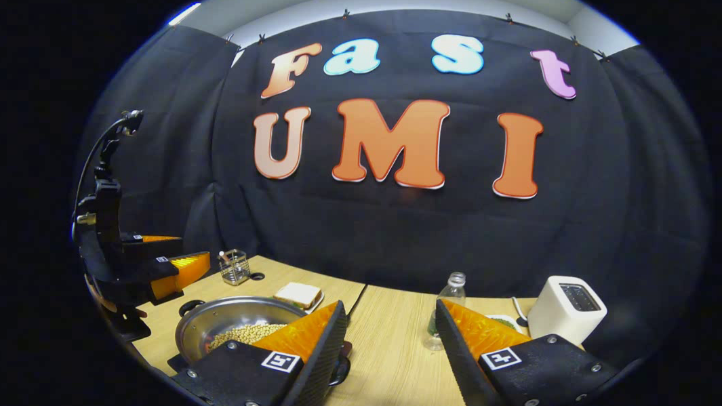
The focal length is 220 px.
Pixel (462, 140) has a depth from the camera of 644 mm.
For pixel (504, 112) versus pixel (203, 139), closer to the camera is pixel (504, 112).
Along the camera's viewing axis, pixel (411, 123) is 675 mm out.
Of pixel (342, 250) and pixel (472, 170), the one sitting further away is pixel (342, 250).
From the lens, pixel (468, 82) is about 605 mm away.
